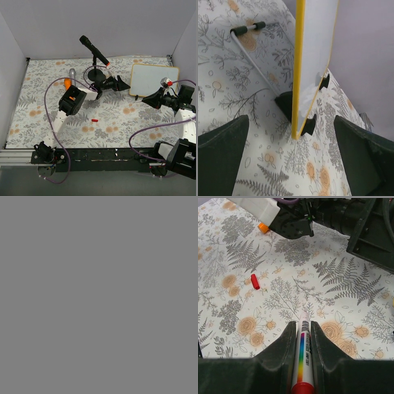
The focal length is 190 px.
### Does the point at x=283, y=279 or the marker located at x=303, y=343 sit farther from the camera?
The point at x=283, y=279.

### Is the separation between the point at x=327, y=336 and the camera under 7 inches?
No.

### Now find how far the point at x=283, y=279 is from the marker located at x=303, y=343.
Around 12.7 inches.

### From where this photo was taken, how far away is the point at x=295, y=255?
Around 18.0 inches.

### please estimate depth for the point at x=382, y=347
Around 11.5 inches.

